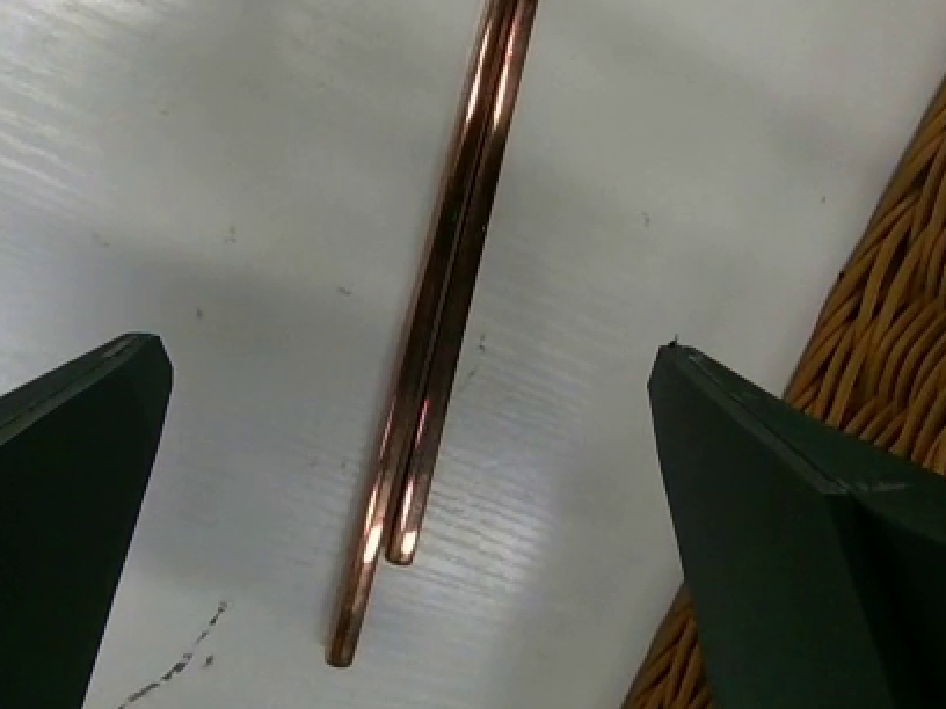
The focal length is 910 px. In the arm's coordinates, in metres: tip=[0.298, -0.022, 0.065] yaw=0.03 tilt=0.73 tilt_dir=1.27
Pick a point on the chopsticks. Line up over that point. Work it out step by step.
Chopsticks: at (483, 135)
Where the gripper would land: (343, 287)
Gap right in the image: about 0.031 m
Gap up in the image: about 0.033 m
Image right, in the arm's axes = (cos(yaw), sin(yaw)) = (cos(0.03), sin(0.03)) = (1.000, 0.030)
Image up, in the arm's axes = (-sin(yaw), cos(yaw)) = (-0.030, 1.000)
Move = gap right * image right + gap up * image up = 0.031 * (1.000, 0.030) + 0.033 * (-0.030, 1.000) = (0.030, 0.034) m
New position = tip + move = (0.298, -0.022) + (0.030, 0.034) = (0.328, 0.012) m
Distance to move = sqrt(0.030^2 + 0.034^2) = 0.045 m
Lined up before the move (within 0.02 m)? 0.045 >= 0.02, so no
